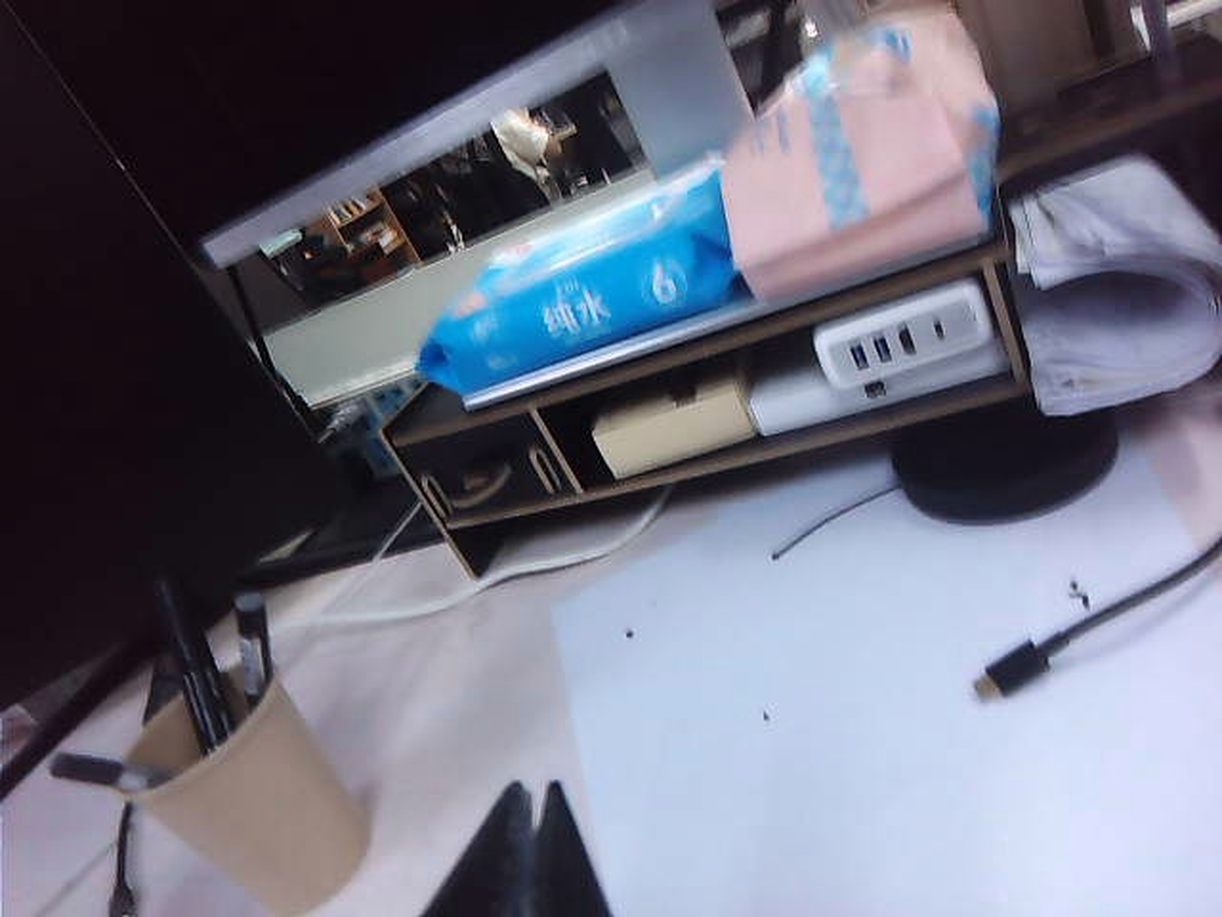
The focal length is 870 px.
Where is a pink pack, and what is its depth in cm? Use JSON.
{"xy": [860, 172], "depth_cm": 37.5}
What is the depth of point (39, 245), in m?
0.536
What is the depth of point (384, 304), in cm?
75.5
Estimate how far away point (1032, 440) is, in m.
0.399
